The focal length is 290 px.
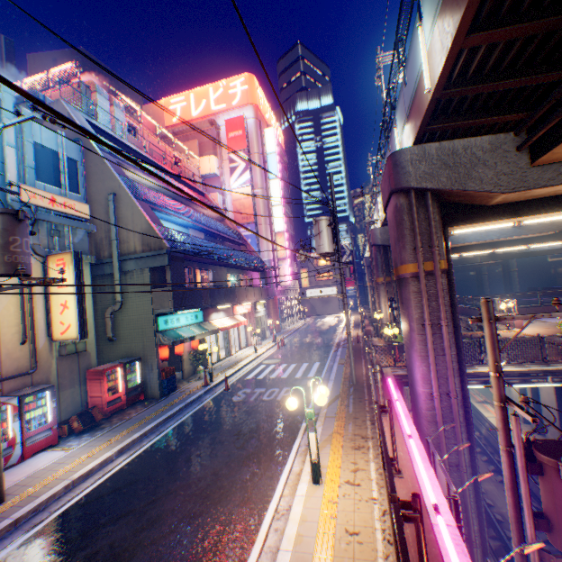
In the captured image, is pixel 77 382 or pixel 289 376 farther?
pixel 289 376

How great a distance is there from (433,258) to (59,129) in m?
20.5

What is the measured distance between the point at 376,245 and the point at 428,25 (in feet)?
58.9

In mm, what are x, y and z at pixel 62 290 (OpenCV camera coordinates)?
(-8309, 365, 11033)

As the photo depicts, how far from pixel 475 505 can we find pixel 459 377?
4.41 meters

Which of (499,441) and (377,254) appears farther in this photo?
(377,254)

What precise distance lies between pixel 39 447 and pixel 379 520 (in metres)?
10.9

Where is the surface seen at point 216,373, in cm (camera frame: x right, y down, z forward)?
(-403, 581, 1808)

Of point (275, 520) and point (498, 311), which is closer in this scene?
point (275, 520)

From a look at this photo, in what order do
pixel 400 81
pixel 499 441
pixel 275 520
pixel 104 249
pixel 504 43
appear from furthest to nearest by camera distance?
pixel 400 81 > pixel 104 249 > pixel 504 43 > pixel 275 520 > pixel 499 441

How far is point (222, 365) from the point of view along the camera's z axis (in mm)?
20270

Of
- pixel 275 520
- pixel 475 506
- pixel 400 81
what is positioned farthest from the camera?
pixel 400 81

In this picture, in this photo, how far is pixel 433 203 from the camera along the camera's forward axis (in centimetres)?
1062

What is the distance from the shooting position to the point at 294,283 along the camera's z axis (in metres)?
46.9

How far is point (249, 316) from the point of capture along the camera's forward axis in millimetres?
27521

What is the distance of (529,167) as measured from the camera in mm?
9440

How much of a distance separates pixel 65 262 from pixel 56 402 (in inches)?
200

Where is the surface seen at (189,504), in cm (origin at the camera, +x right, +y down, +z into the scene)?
(-212, 520, 666)

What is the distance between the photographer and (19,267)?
6498 mm

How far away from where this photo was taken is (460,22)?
563 cm

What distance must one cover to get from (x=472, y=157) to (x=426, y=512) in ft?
34.5

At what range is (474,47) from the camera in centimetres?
626

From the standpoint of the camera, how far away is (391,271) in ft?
78.3
